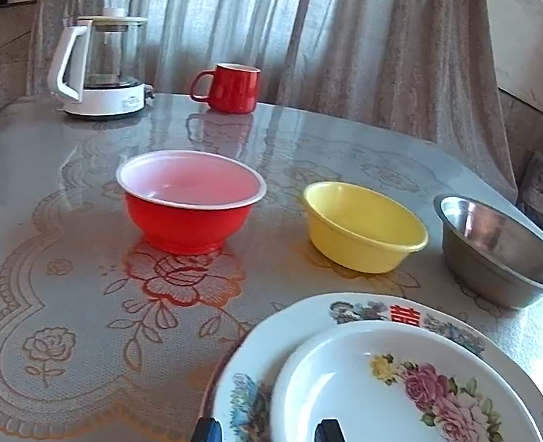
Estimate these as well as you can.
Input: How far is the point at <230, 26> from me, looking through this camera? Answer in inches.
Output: Looks like 66 inches.
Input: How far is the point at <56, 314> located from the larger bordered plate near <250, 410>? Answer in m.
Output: approx 0.15 meters
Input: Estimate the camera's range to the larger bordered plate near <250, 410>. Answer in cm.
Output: Estimated at 15 centimeters.
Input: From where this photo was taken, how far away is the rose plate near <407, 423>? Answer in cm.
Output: Its depth is about 18 centimeters.
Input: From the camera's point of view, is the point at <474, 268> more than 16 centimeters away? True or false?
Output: true
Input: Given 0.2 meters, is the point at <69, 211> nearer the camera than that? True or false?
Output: false
